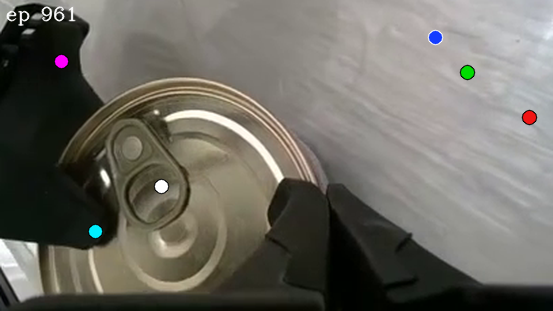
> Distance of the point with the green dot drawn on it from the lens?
~12.0 cm.
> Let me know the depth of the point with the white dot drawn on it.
~13.3 cm.
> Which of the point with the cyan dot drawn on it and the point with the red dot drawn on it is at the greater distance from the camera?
The point with the cyan dot drawn on it.
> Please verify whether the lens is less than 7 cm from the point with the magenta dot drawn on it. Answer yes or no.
No.
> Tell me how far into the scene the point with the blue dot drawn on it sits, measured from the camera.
~12.5 cm.
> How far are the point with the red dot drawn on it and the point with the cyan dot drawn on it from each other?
~12.4 cm.
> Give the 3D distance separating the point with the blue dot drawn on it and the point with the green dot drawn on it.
~1.4 cm.
